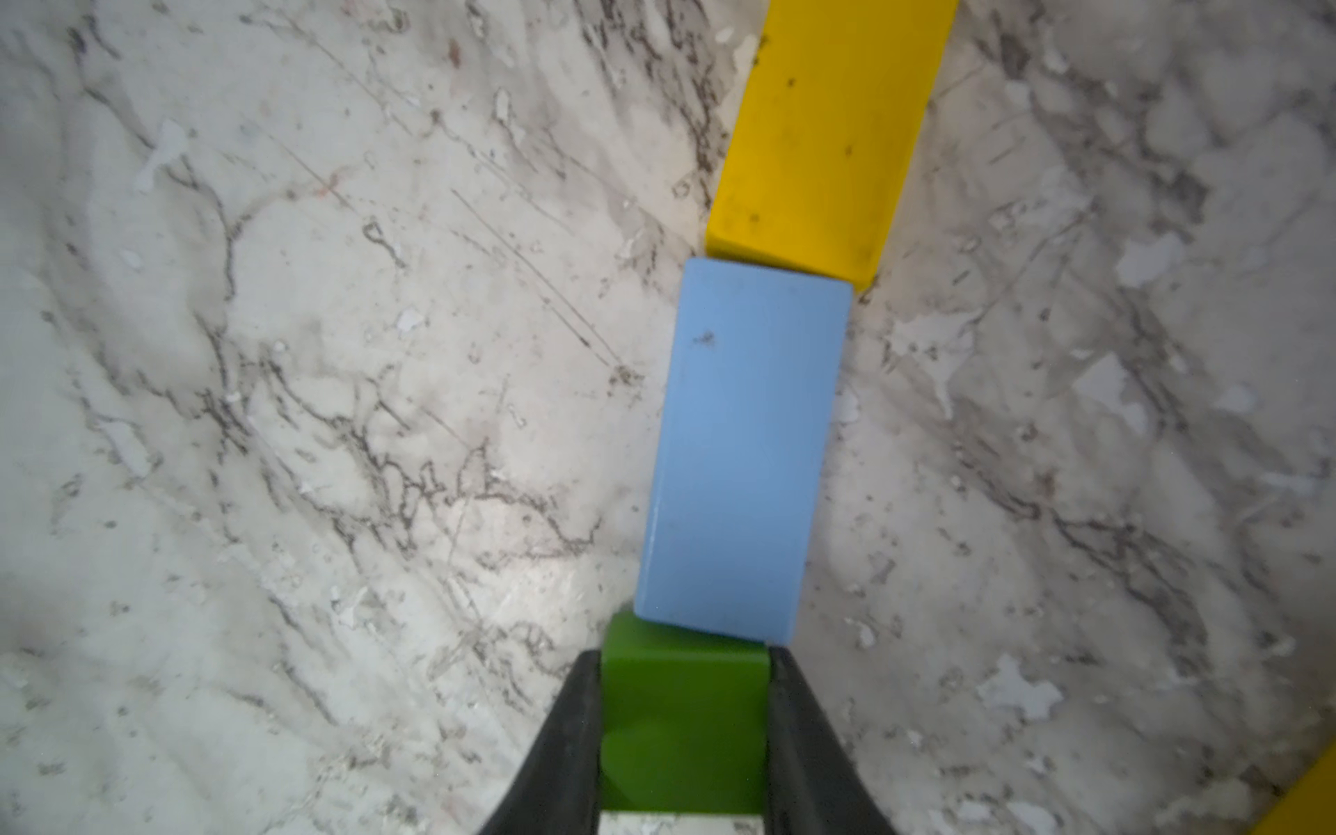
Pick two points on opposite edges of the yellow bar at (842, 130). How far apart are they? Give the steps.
Actual size ≈ 2.9 cm
Edges: (742, 100), (913, 151)
Size in pixels = √((913 − 742)² + (151 − 100)²) = 178 px
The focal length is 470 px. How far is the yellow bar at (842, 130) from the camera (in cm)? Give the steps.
Depth = focal length × actual size ÷ size in pixels = 470 × 2.9 ÷ 178 = 7.7 cm
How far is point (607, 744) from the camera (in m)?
0.08
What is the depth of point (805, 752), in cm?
7.0
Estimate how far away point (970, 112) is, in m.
0.09
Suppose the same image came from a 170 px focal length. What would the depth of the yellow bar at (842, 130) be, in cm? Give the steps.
Depth = focal length × actual size ÷ size in pixels = 170 × 2.9 ÷ 178 = 2.8 cm
